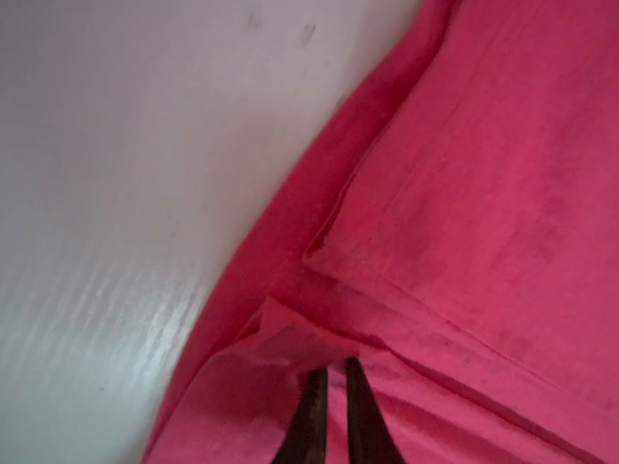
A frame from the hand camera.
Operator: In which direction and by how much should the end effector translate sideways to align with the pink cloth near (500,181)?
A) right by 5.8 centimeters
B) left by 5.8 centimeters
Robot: A)
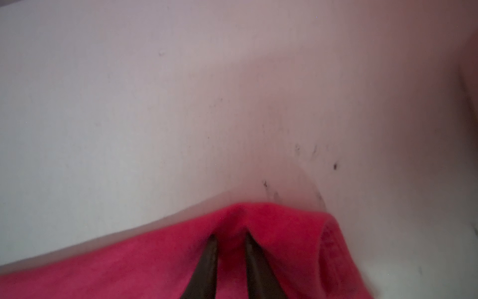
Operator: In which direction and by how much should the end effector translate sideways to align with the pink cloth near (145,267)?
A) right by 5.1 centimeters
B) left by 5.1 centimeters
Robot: B)
